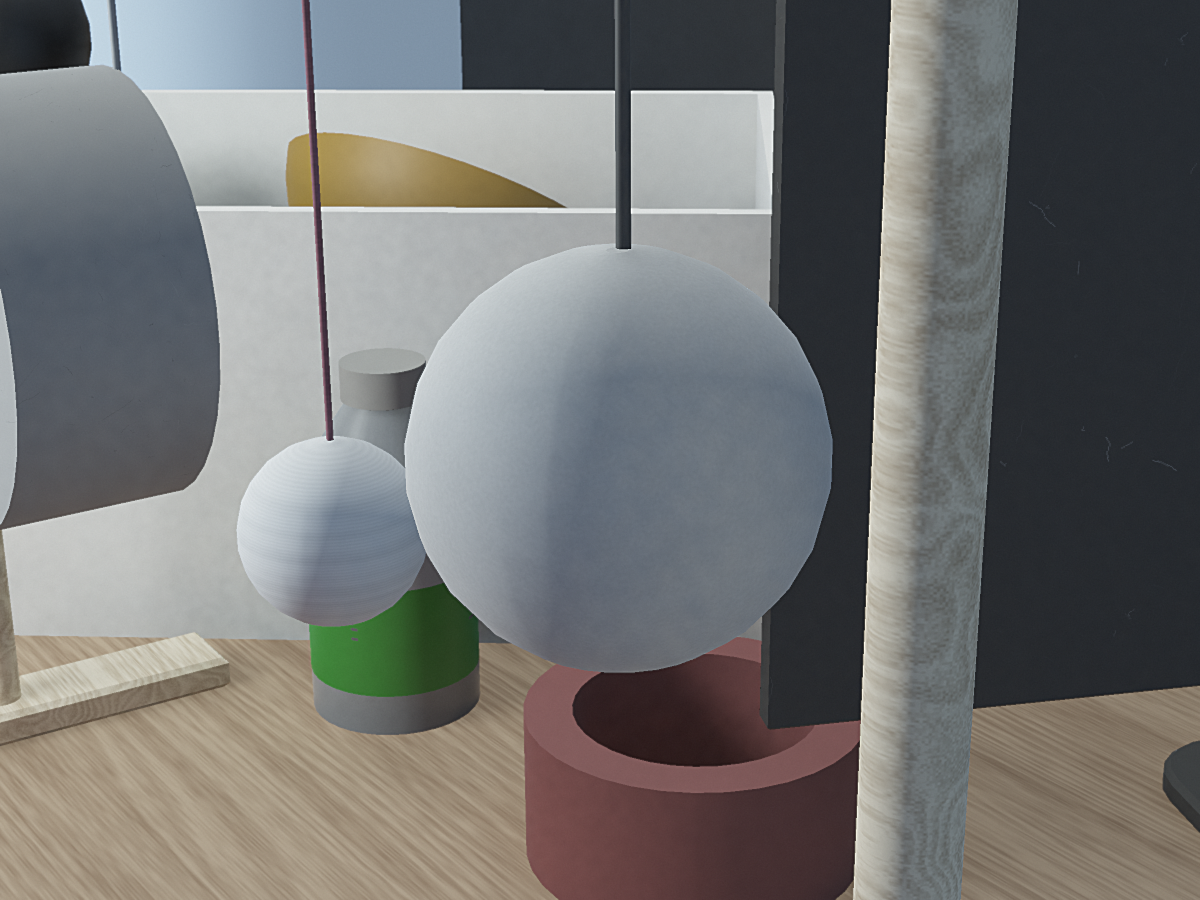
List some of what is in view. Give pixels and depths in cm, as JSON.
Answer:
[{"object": "ball", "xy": [618, 458], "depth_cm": 27.7}]

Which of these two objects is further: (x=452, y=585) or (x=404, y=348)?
(x=404, y=348)

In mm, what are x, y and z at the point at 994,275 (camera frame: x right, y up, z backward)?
(47, 21, -237)

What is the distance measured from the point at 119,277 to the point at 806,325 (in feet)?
0.553

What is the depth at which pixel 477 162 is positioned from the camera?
0.960 meters

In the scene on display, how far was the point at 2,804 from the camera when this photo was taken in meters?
0.653

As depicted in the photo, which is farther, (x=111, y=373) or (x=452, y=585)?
(x=111, y=373)

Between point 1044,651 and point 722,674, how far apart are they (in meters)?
0.135

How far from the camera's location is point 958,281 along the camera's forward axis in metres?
0.234

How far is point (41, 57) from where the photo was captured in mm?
547

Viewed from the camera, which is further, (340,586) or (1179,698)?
(1179,698)

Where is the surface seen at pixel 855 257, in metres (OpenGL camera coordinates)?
(0.064, 0.048, -0.493)

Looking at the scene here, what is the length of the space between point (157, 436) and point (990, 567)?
222mm

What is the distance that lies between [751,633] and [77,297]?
0.383m

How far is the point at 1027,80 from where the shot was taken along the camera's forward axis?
48.7 cm

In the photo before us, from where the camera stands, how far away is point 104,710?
2.320ft

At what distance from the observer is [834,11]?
47.1 centimetres

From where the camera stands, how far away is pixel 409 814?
2.117 ft
